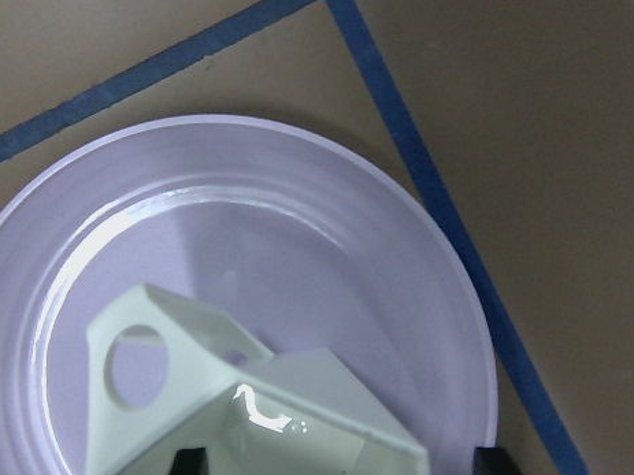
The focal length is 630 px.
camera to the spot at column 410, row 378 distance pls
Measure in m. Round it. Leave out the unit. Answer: 0.24
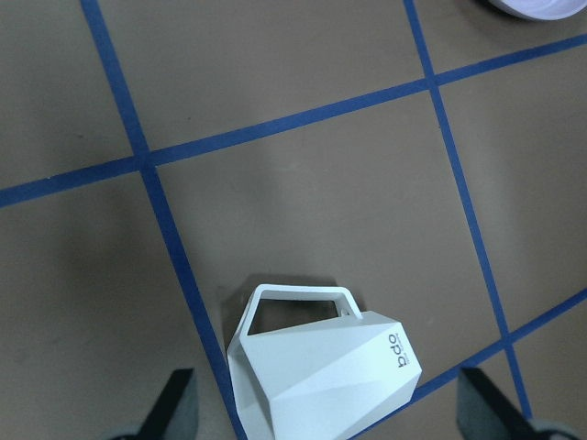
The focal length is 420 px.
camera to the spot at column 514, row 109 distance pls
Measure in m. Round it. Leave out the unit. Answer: 0.39
